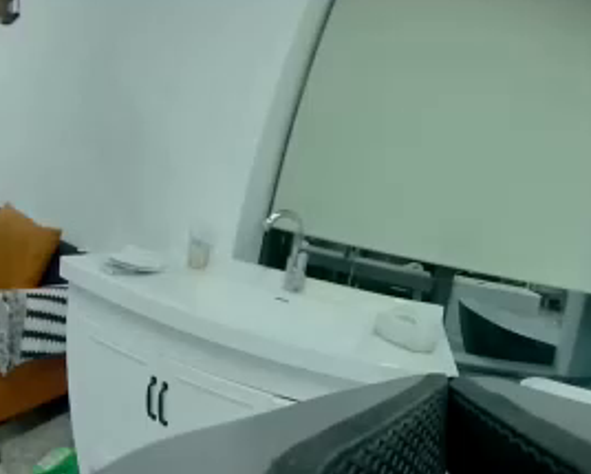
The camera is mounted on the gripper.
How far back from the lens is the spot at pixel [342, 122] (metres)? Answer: Estimated at 1.31 metres.
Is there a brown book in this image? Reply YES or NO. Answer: NO.
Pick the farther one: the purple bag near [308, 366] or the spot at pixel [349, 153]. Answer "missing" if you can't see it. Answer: missing
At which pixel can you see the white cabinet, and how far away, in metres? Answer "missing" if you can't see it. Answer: [186, 371], 0.80 metres
